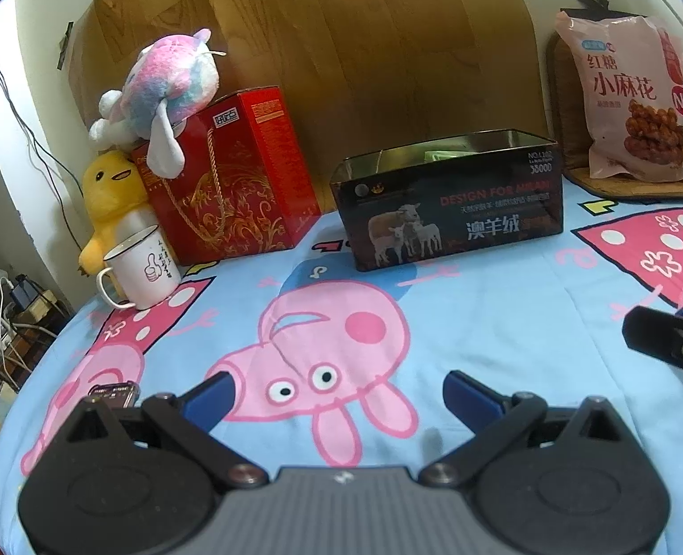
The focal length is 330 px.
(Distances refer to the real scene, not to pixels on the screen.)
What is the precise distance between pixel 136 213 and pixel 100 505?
471 millimetres

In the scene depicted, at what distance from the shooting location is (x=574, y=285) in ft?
0.651

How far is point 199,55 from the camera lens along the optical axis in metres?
0.326

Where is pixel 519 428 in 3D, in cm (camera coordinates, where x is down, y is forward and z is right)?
(3.6, 6.7, 4.4)

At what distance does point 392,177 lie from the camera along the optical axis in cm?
25.3

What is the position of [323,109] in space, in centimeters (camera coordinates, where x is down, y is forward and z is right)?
(-23.4, 41.9, -2.5)

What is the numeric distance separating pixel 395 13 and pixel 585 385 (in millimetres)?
442

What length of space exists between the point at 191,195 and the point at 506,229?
14.58 inches

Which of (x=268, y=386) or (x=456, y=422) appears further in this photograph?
(x=268, y=386)

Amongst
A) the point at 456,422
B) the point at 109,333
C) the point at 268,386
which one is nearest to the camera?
the point at 456,422

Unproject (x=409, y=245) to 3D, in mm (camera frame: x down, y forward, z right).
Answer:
(-28, 281, 58)

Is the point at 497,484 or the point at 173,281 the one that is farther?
the point at 173,281

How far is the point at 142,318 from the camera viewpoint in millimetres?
360

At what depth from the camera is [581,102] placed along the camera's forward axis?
326mm

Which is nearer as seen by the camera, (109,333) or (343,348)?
(343,348)

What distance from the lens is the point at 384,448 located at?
0.495 feet

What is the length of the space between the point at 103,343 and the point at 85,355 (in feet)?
0.106

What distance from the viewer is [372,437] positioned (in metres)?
0.158

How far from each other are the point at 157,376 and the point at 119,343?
126 mm

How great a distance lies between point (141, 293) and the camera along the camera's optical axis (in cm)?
37.0

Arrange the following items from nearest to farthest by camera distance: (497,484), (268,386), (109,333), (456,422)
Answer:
1. (497,484)
2. (456,422)
3. (268,386)
4. (109,333)

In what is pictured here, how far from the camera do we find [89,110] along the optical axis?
43.3 cm

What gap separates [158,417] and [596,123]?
0.508 m
